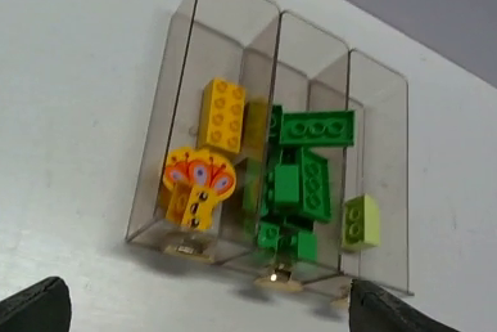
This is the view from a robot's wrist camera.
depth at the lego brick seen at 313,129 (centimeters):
44
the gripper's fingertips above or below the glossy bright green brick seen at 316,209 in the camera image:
below
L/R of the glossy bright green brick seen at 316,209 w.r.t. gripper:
right
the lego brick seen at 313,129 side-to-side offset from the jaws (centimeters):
8 right
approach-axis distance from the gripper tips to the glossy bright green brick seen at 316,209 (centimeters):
20
